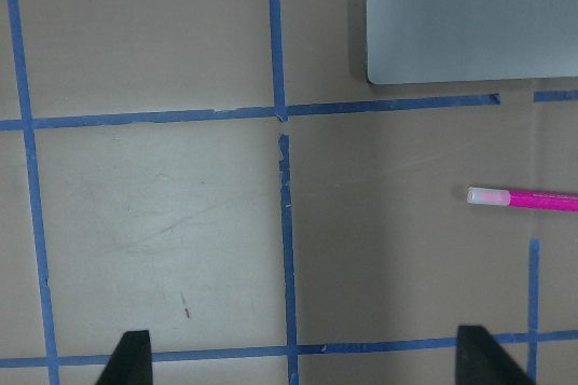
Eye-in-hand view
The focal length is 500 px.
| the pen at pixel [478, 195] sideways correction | right 19 cm |
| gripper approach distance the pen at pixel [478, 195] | 32 cm |
